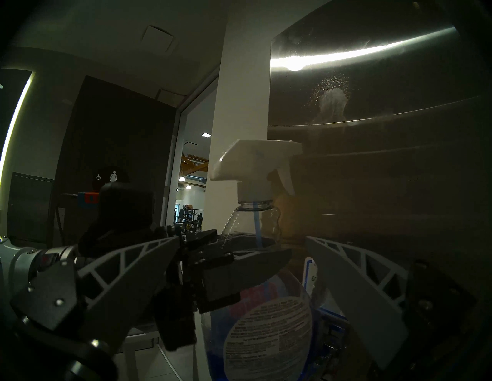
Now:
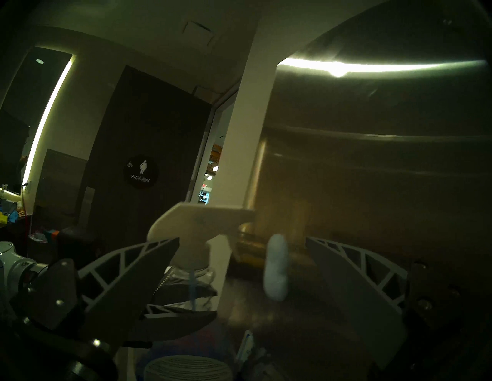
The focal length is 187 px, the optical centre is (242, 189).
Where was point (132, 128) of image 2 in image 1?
[97, 139]
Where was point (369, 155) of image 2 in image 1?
[377, 78]
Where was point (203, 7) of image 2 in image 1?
[163, 12]
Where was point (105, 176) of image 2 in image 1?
[74, 193]
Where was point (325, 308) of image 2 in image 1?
[381, 191]
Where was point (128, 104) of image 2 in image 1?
[91, 115]
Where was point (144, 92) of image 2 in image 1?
[106, 101]
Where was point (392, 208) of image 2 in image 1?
[404, 103]
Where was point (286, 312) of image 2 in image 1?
[345, 215]
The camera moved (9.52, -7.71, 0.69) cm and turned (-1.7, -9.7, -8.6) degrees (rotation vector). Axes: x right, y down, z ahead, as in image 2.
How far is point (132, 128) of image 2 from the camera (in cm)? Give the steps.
Match in image 1: (97, 139)
Lens distortion: too large to triangulate
Estimated depth ~ 155.5 cm
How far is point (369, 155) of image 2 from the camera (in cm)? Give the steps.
Match in image 1: (377, 78)
Lens distortion: too large to triangulate
Estimated depth ~ 14.2 cm
